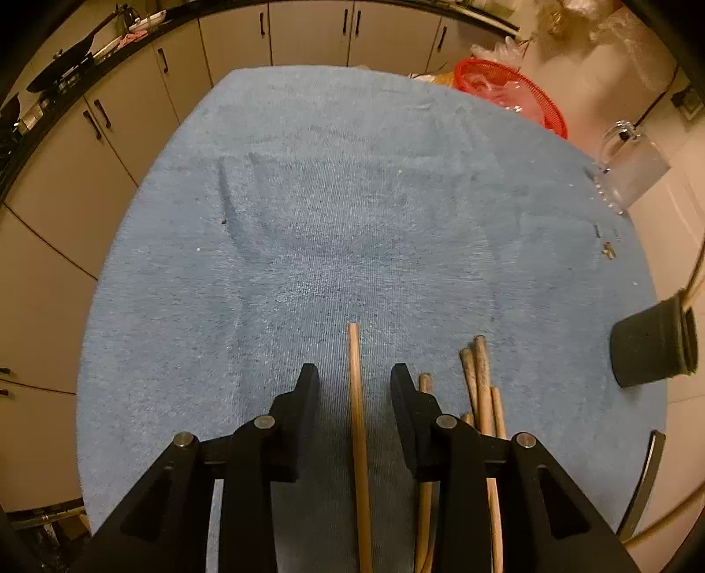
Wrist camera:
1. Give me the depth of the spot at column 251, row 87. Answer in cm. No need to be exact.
24 centimeters.
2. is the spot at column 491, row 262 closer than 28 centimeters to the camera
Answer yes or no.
Yes.
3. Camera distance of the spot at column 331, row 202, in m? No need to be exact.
0.19 meters.
